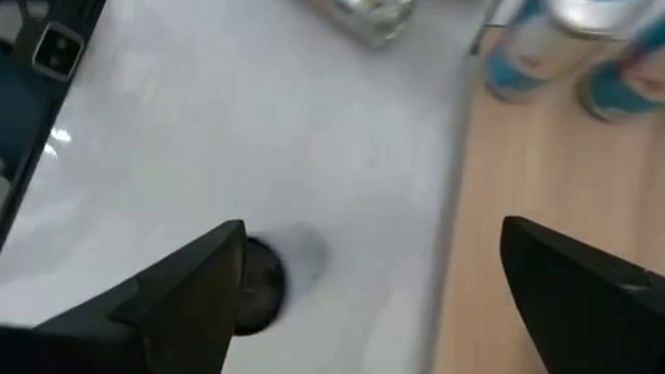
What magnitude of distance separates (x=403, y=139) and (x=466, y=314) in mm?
157

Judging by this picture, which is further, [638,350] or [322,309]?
[322,309]

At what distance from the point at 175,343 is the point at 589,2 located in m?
0.234

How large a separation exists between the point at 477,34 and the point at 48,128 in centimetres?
42.6

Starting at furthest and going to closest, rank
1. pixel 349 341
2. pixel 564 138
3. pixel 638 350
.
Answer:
pixel 349 341 → pixel 564 138 → pixel 638 350

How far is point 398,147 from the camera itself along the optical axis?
1.285 feet

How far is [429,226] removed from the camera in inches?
15.07

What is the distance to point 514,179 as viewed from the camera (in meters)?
0.332

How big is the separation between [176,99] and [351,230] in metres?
0.211

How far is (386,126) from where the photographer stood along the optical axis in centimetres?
39.4

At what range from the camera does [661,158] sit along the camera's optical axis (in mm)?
319

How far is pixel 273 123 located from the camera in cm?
40.6

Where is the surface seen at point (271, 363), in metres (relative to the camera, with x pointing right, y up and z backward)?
(-0.054, -0.156, -0.386)

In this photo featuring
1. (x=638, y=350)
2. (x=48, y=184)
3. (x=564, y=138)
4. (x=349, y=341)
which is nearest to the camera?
(x=638, y=350)

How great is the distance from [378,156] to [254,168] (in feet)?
0.379

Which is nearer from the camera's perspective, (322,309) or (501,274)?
(501,274)

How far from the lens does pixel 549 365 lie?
89 millimetres

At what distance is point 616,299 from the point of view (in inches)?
2.74

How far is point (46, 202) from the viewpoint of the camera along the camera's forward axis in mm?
424

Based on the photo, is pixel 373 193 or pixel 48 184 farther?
pixel 48 184

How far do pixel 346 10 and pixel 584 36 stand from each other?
0.665 ft

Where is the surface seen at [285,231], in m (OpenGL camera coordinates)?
(-0.043, -0.040, -0.396)

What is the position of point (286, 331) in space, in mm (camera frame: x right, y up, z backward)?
(-41, -128, -388)
